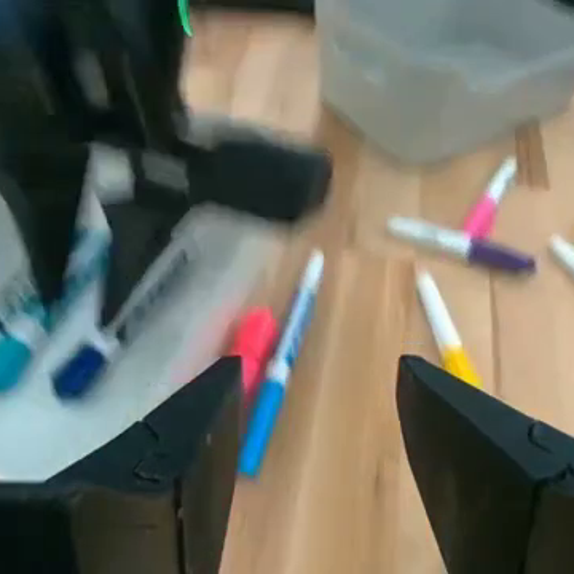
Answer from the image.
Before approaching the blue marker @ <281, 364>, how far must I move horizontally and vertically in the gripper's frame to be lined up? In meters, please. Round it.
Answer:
Left 0.01 meters, down 0.07 meters
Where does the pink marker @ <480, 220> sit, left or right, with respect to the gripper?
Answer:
Right
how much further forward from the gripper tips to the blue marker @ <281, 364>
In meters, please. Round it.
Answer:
0.14 meters
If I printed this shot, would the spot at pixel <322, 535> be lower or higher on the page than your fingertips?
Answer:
Lower
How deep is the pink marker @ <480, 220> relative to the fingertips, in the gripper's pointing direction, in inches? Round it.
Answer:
9 inches
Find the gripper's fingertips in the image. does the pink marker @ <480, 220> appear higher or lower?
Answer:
Higher
